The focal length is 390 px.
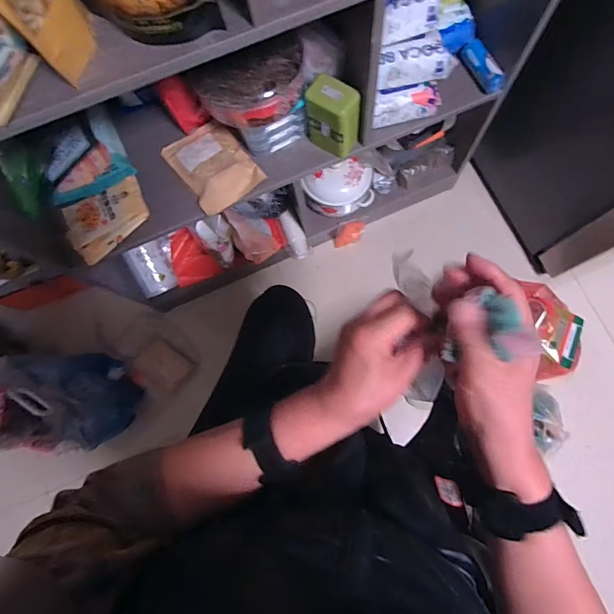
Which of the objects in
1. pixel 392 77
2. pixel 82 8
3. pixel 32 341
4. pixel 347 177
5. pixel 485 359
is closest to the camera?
pixel 485 359

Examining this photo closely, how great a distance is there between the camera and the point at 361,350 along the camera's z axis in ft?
0.987

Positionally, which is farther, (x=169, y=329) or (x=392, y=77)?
(x=169, y=329)

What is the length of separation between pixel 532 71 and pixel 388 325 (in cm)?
98.6

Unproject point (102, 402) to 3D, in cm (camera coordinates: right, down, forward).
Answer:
(-48.6, 22.4, 97.5)

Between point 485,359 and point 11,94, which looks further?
point 11,94

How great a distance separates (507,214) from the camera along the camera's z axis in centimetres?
107.6

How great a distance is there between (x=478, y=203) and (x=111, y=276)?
40.05 inches

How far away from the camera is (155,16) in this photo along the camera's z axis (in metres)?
0.401

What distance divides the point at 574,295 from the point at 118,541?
3.952ft

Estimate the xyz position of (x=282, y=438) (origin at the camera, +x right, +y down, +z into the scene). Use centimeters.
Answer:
(-1.9, 10.6, 32.2)

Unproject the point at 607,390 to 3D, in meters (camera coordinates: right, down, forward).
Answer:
(0.886, 0.243, 1.087)

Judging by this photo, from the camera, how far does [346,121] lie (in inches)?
26.15

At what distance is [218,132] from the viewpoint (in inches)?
30.29

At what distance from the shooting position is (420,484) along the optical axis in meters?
0.372

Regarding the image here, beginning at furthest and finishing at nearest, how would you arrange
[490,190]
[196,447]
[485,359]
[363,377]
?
[490,190] → [196,447] → [363,377] → [485,359]

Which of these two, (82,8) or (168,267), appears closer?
(82,8)

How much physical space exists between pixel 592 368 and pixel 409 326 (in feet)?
3.732

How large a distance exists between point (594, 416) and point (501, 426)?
45.48 inches

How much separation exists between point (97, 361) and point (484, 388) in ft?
3.512

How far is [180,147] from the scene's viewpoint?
30.41 inches

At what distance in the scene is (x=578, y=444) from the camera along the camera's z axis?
116.0 cm

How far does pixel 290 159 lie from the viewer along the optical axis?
779mm
